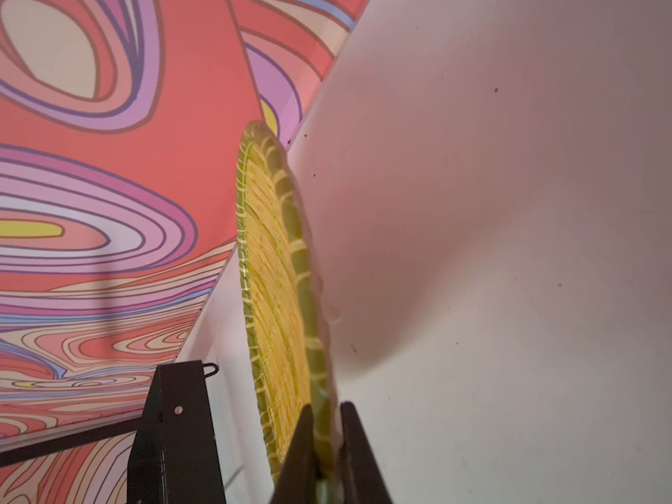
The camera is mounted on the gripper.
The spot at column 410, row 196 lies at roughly seventeen centimetres from the camera.
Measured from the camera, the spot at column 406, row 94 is eighteen centimetres away.
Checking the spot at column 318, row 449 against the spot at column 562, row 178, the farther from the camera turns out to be the spot at column 562, row 178.
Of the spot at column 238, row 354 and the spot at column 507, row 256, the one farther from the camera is the spot at column 238, row 354.
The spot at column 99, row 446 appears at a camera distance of seventy-nine centimetres.
